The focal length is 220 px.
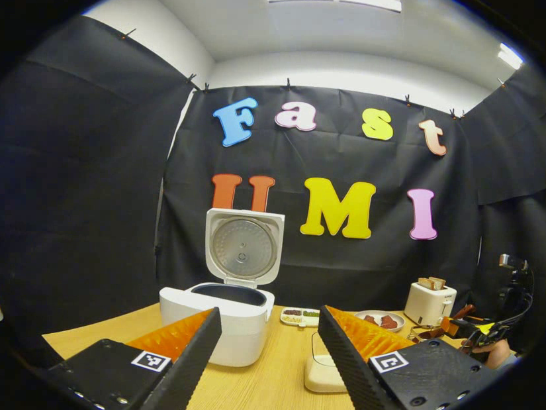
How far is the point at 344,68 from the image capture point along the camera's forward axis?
1.226 meters

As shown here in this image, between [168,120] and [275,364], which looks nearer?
[275,364]

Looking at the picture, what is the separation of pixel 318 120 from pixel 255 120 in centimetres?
33.3

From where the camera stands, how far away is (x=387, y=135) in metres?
0.973

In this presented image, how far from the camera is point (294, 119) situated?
1049 millimetres

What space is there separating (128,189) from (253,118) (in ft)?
2.524

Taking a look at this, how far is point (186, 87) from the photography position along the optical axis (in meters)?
1.072

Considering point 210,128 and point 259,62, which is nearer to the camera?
point 210,128

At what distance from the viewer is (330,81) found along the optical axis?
3.843 feet

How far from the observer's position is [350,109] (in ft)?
3.356

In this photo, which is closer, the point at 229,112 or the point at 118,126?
the point at 118,126

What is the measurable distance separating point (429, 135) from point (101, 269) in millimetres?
1829

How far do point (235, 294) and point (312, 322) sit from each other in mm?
286

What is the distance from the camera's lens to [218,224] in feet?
1.897

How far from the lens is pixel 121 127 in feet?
2.420

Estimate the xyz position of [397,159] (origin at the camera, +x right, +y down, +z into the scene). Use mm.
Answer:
(633, -279, 931)

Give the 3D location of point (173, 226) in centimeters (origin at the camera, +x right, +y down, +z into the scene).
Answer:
(-51.4, 11.9, 99.7)
